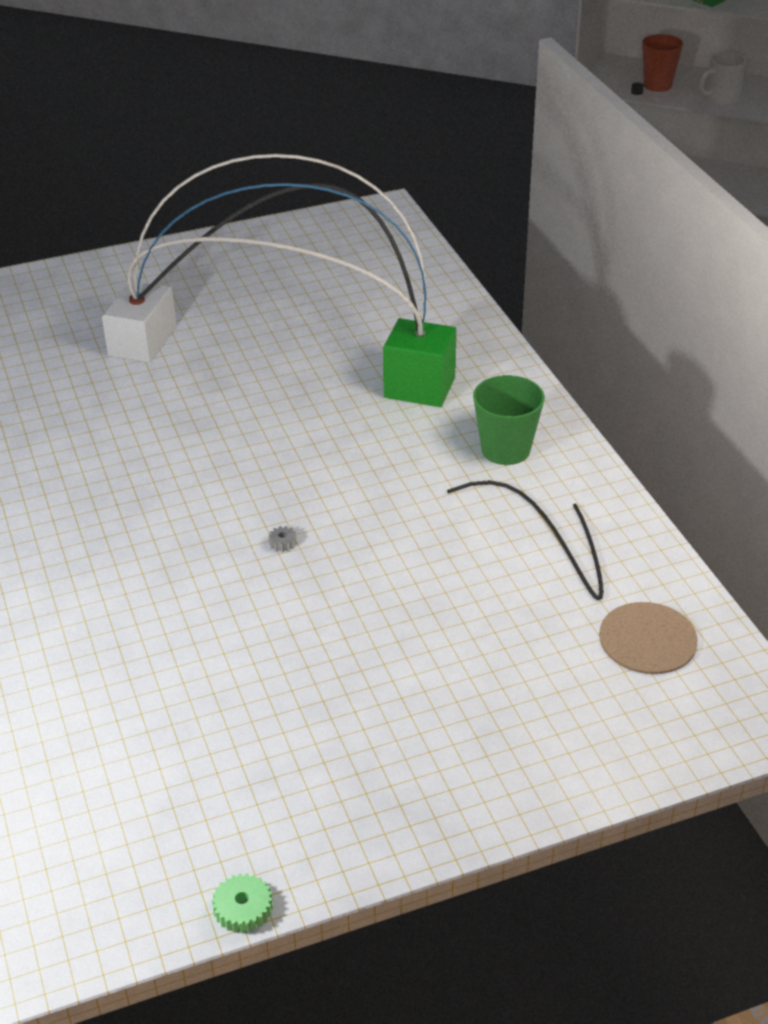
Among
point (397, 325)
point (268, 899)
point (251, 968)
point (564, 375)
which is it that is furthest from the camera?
point (564, 375)

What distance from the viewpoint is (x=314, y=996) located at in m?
2.00

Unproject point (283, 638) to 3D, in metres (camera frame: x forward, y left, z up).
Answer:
(1.567, 0.107, -0.134)

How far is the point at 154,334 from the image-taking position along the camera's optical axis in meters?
1.95

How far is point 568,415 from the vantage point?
6.088 feet

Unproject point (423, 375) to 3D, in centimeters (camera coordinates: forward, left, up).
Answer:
(184.4, -4.9, 17.1)

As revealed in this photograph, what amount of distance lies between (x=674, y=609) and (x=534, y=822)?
1.069ft

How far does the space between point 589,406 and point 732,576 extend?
1.448 feet

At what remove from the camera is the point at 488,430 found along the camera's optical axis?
5.736 feet

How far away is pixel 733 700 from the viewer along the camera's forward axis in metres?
1.49

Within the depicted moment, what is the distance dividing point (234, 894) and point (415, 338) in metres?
0.79

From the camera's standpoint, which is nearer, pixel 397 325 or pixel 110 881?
pixel 110 881

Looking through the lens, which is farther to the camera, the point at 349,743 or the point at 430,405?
the point at 430,405

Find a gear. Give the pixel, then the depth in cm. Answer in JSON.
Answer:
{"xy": [282, 539], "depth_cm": 166.6}

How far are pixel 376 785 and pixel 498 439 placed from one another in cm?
50.3

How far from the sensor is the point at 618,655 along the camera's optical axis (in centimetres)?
153.7

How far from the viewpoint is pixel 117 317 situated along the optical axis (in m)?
1.92

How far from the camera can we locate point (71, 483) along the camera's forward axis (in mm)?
1766
